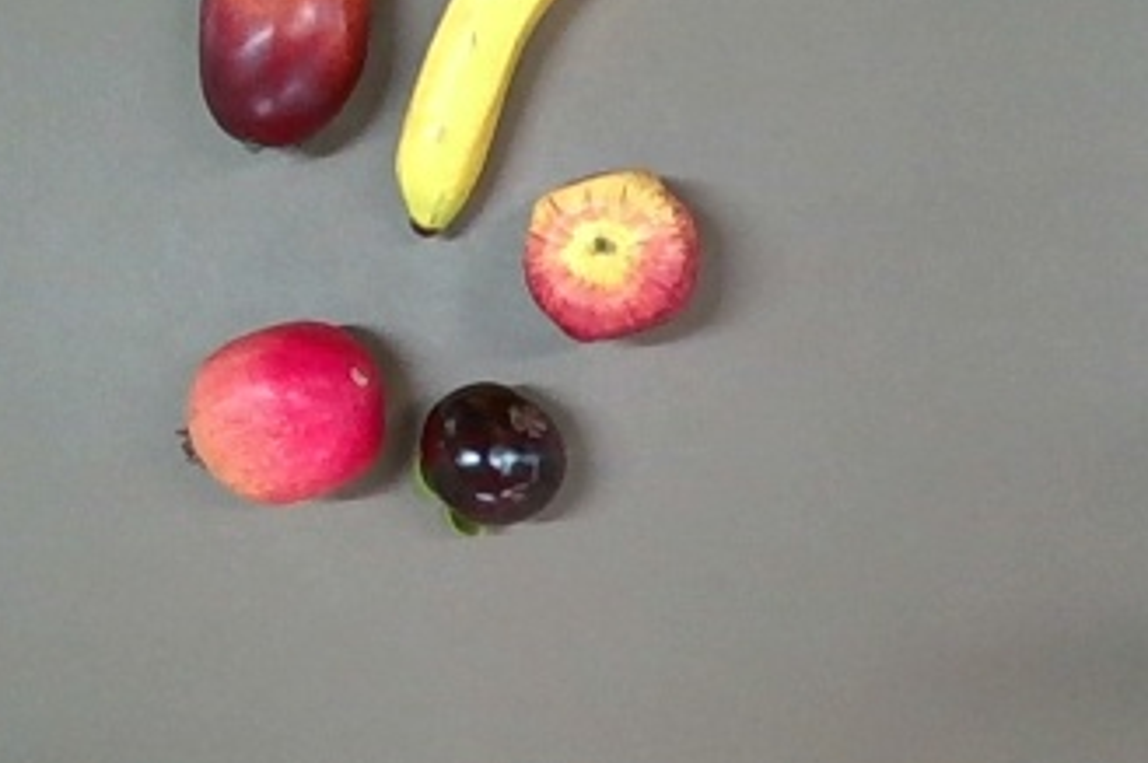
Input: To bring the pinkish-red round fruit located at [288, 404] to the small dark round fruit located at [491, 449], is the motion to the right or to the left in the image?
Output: Right
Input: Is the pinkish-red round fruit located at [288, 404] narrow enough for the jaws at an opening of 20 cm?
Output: Yes
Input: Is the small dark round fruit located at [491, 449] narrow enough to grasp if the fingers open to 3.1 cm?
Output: No
